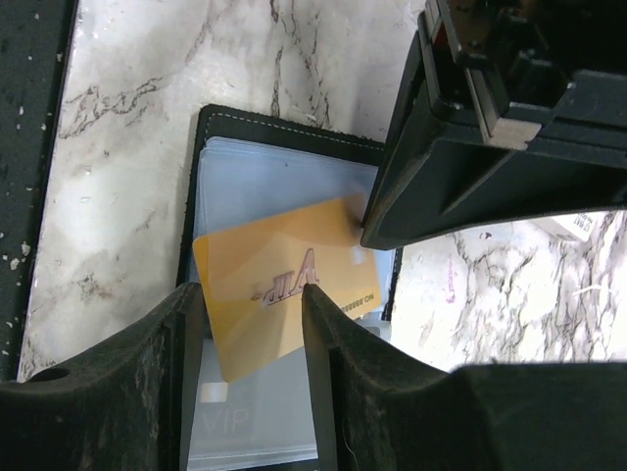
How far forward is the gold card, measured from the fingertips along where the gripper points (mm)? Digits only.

27

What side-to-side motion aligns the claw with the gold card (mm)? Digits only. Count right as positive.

17

